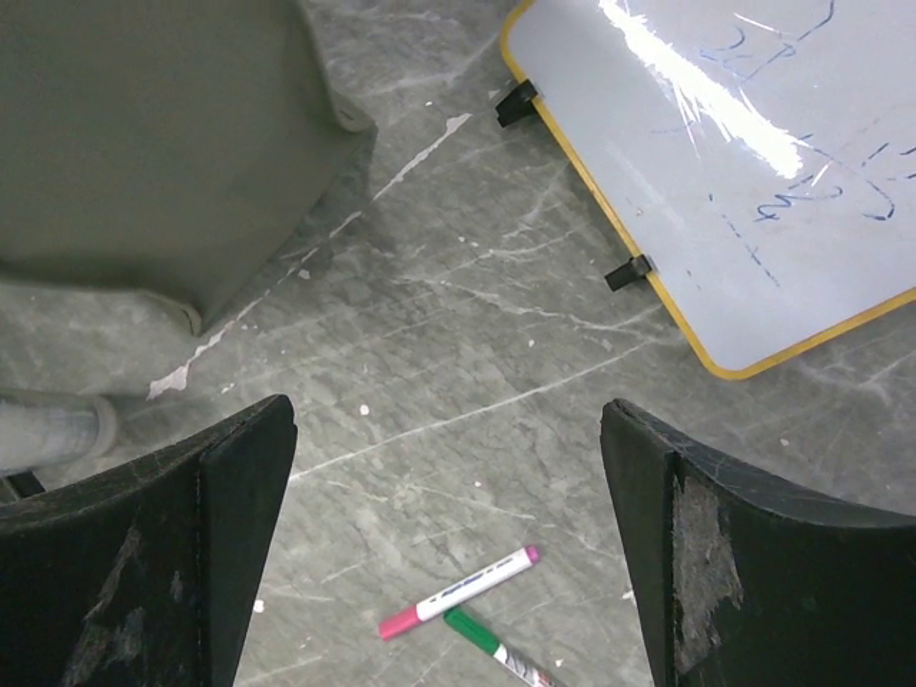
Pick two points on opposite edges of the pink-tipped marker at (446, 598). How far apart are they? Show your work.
Physical size ≈ 12.4 cm
Edges: (379, 634), (538, 551)
Size in the image = √((538 - 379)² + (634 - 551)²) = 179 px
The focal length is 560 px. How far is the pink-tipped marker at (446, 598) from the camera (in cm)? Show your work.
Depth = focal length × physical size / size in the image = 560 × 12.4 / 179 = 38.8 cm
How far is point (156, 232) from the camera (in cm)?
31.1
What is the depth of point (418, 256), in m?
0.422
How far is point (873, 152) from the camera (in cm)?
31.0
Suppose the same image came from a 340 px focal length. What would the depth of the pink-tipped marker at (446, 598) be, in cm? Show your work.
Depth = focal length × physical size / size in the image = 340 × 12.4 / 179 = 23.6 cm
